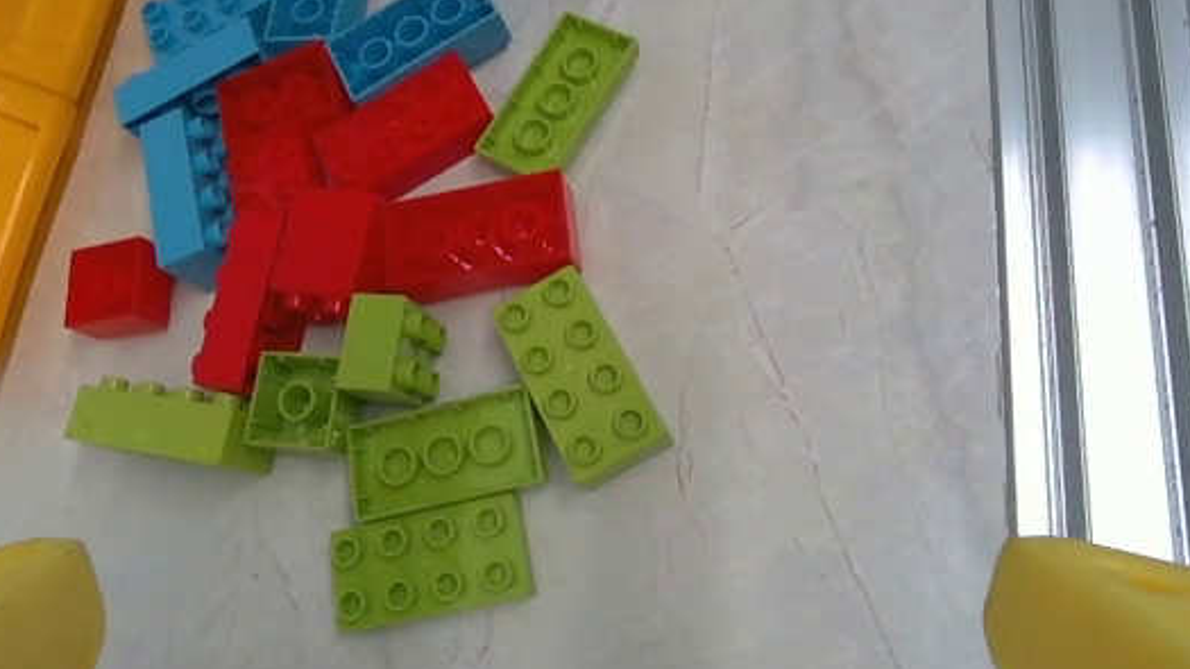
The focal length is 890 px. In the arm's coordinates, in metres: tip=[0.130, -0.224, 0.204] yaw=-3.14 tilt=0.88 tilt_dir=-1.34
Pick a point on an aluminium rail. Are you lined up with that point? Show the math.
Aluminium rail: at (1093, 157)
Going straight down, the gripper lands at: (710, 606)
Offset right in the picture ≈ 0.130 m
Offset up in the picture ≈ 0.130 m
Picture right, in the arm's axes = (cos(yaw), sin(yaw)) = (cos(-3.14), sin(-3.14)) = (-1.000, -0.002)
Picture up, in the arm's axes = (-sin(yaw), cos(yaw)) = (0.002, -1.000)
Move = offset right × picture right + offset up × picture up = 0.130 × (-1.000, -0.002) + 0.130 × (0.002, -1.000) = (-0.130, -0.130) m
New position = tip + move = (0.130, -0.224) + (-0.130, -0.130) = (0.000, -0.354) m
Distance to move = √((-0.130)² + (-0.130)²) = 0.184 m
Lined up (within 0.02 m)? 0.184 ≥ 0.02, so no
